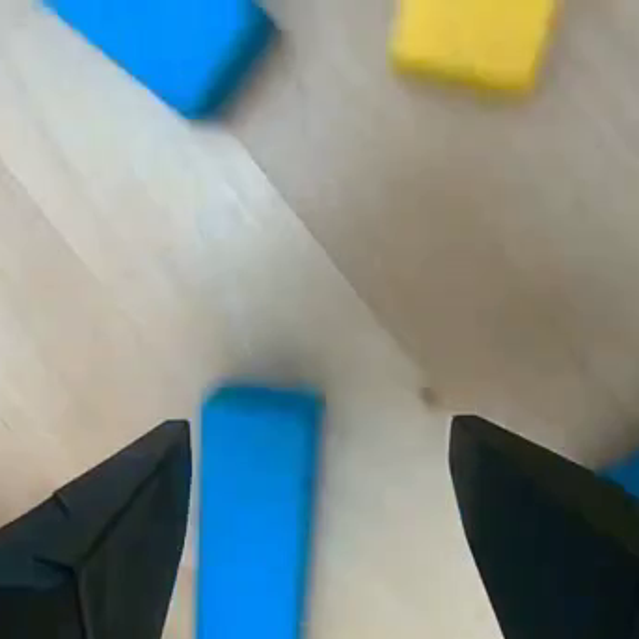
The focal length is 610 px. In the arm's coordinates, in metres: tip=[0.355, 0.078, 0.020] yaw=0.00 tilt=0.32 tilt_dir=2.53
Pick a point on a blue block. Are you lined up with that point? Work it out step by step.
Blue block: pixel (259, 421)
Where the gripper would land: (347, 410)
Gap right in the image ≈ -0.015 m
Gap up in the image ≈ 0.000 m
Image right, in the arm's axes = (cos(yaw), sin(yaw)) = (cos(0.00), sin(0.00)) = (1.000, 0.000)
Image up, in the arm's axes = (-sin(yaw), cos(yaw)) = (0.000, 1.000)
Move = gap right × image right + gap up × image up = -0.015 × (1.000, 0.000) + 0.000 × (0.000, 1.000) = (-0.015, 0.000) m
Goal = tip + move = (0.355, 0.078) + (-0.015, 0.000) = (0.340, 0.078) m
Length of the move = √((-0.015)² + 0.000²) = 0.015 m
Lined up (within 0.02 m)? 0.015 < 0.02, so yes
